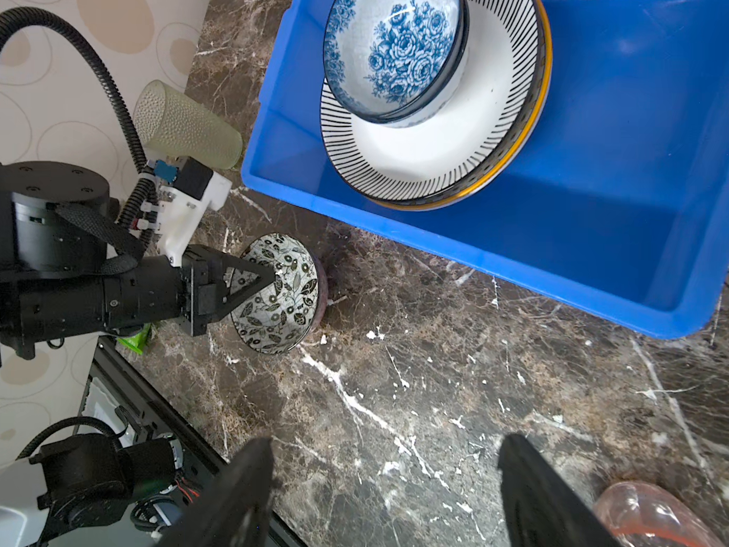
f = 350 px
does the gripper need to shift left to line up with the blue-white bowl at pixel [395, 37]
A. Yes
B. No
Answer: B
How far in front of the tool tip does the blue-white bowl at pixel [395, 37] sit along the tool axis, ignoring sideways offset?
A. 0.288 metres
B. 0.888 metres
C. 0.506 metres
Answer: A
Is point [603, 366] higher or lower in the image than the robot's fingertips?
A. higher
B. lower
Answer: A
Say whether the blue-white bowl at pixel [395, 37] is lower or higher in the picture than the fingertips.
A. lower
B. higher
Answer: B
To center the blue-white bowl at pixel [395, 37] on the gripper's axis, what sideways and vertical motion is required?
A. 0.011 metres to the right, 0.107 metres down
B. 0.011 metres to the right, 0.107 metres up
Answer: B
